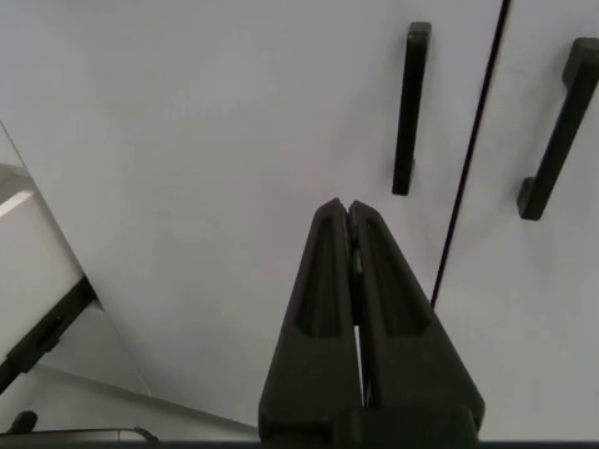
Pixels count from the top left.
depth reading for point (277, 107): 26.6 cm
point (383, 190) z-depth: 28.5 cm
deeper of point (11, 161) and point (555, 152): point (11, 161)
Distance (point (277, 107), point (383, 190)): 9.3 cm
sensor-to-point (587, 46) distance: 18.1 cm
range point (555, 152) to point (217, 231): 26.8 cm
3D distance between point (45, 271) and point (11, 161): 13.0 cm
depth order point (45, 271) vs point (217, 231) - farther: point (45, 271)
